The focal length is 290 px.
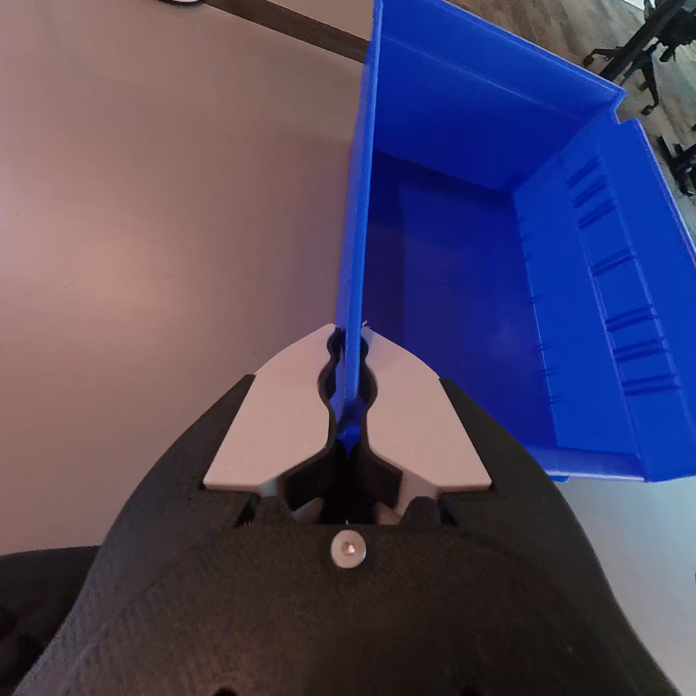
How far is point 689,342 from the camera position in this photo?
0.170 meters

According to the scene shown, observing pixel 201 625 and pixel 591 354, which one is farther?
pixel 591 354

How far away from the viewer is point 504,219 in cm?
29.8

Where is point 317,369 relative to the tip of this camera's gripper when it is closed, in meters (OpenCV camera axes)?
(-0.009, 0.015, -0.046)

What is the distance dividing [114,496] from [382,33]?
335mm

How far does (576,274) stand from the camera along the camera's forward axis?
0.777ft

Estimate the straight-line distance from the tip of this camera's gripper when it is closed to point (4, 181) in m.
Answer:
0.232

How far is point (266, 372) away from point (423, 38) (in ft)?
0.878

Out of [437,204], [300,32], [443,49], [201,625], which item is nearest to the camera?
[201,625]

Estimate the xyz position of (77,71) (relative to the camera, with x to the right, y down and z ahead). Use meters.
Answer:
(-0.203, -0.208, 0.220)

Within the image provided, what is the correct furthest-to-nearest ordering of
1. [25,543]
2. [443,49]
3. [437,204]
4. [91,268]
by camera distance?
[437,204], [443,49], [91,268], [25,543]

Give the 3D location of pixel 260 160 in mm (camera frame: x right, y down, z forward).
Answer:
(-72, -154, 240)

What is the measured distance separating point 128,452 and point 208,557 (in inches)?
5.50

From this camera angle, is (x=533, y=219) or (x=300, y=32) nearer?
(x=533, y=219)

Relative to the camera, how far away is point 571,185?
0.254m

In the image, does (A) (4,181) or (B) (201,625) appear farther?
(A) (4,181)

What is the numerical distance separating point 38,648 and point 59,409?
0.317 ft

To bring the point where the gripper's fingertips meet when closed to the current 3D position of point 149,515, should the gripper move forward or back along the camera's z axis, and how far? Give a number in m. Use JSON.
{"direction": "back", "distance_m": 0.087}

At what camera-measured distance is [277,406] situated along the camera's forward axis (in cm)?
8.4

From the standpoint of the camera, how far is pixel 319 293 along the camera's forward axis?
0.706 ft

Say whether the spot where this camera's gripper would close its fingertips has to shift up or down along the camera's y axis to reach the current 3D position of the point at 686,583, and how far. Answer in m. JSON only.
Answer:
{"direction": "down", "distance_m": 0.185}

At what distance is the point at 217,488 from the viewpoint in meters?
0.063

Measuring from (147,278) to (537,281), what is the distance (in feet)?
1.029

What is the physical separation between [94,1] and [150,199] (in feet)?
0.686

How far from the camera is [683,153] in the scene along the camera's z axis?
206.6 centimetres

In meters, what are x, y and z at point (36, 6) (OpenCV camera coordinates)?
(-0.244, -0.267, 0.228)

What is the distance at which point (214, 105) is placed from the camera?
24.6cm
